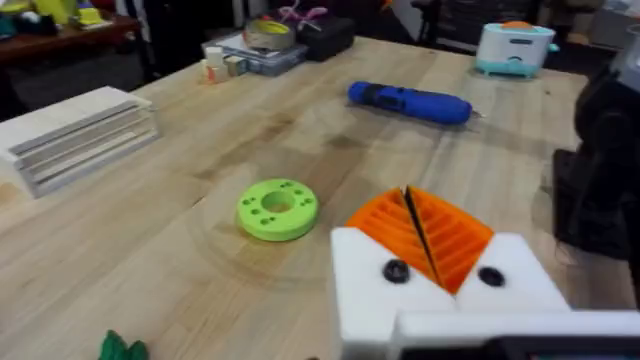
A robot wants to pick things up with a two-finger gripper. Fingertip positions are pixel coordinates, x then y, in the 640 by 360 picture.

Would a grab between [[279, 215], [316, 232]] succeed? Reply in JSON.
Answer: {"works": true}

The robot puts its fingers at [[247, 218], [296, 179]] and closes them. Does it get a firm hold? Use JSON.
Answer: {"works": false, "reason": "finger_hits_object"}

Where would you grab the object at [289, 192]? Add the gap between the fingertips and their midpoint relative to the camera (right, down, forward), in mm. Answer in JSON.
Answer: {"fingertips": [[266, 252], [281, 211]], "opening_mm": 62, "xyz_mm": [-46, 50, 389]}

